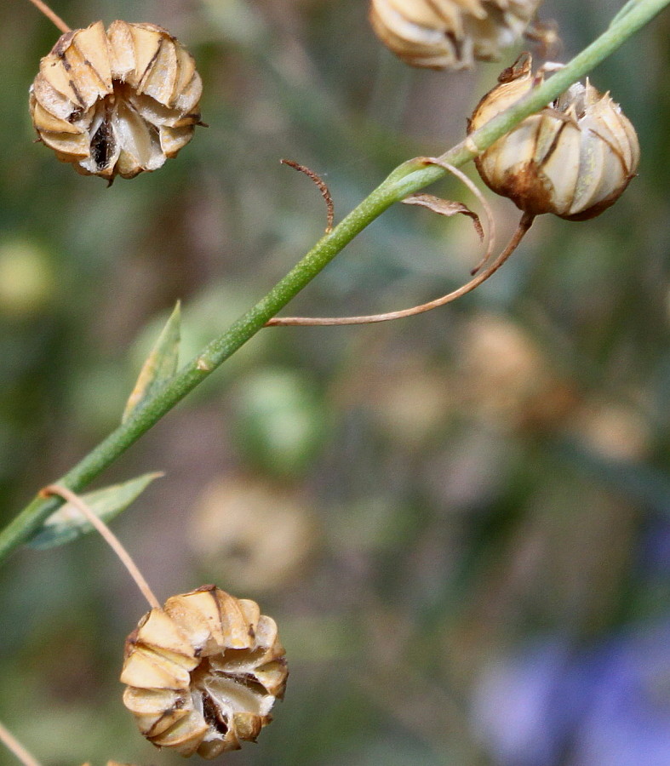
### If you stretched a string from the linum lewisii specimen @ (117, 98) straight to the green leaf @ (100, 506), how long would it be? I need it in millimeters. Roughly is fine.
20

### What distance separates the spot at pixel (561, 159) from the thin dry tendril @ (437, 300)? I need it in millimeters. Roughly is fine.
8

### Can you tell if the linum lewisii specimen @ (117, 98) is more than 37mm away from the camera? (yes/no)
yes

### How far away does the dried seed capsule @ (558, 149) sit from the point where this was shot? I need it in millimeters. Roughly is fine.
63

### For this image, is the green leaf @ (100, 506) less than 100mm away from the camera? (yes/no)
yes

